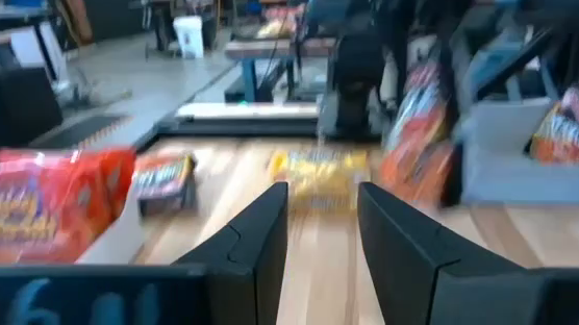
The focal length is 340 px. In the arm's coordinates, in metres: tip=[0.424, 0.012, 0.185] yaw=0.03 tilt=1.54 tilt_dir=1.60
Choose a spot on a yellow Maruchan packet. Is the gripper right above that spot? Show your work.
Yellow Maruchan packet: pixel (323, 173)
Where the gripper would land: below the picture
Offset right in the picture ~ 0.013 m
Offset up in the picture ~ 0.299 m
Picture right, in the arm's axes = (cos(yaw), sin(yaw)) = (cos(0.03), sin(0.03)) = (1.000, 0.030)
Picture up, in the arm's axes = (-sin(yaw), cos(yaw)) = (-0.030, 1.000)
Move = offset right * picture right + offset up * picture up = 0.013 * (1.000, 0.030) + 0.299 * (-0.030, 1.000) = (0.004, 0.299) m
Target = tip + move = (0.424, 0.012) + (0.004, 0.299) = (0.428, 0.311) m
Distance to move = sqrt(0.004**2 + 0.299**2) = 0.299 m
Lined up (within 0.02 m)? 0.299 >= 0.02, so no
